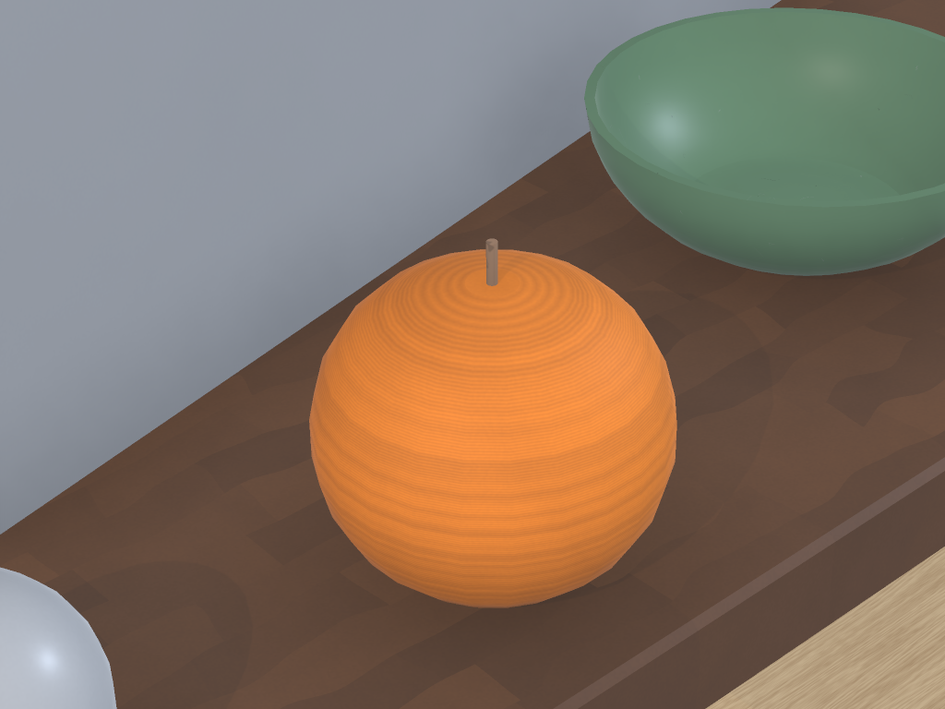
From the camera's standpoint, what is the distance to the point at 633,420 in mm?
456

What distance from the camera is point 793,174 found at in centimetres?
64.8

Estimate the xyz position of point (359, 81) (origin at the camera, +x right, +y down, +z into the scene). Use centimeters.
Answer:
(-3.0, -7.2, 57.3)

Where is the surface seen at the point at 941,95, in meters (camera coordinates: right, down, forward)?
(0.138, -0.076, 0.642)

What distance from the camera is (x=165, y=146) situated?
0.518m

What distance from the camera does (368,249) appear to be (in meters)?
0.602

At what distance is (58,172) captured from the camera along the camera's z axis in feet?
1.610

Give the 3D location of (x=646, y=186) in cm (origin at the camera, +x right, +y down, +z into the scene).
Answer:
(4.6, -4.5, 58.1)

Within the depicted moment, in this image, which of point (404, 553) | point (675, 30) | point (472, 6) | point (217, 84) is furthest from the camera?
point (675, 30)

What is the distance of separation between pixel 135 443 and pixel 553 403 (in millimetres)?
142

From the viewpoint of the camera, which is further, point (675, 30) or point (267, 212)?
point (675, 30)

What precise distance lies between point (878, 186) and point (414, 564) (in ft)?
0.797

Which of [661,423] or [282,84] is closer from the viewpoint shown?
[661,423]

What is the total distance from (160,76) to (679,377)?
157 mm

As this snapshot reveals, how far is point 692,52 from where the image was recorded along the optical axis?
2.154ft

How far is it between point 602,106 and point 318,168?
0.097 meters

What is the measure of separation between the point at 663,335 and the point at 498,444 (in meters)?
0.149

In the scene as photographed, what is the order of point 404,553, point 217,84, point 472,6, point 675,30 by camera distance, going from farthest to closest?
point 675,30 → point 472,6 → point 217,84 → point 404,553

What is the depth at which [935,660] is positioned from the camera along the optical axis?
1758mm

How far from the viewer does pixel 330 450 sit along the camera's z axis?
46.4 cm

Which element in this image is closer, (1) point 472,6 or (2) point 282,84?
(2) point 282,84

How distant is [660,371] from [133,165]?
0.445 ft

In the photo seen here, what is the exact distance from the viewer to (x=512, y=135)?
0.645m
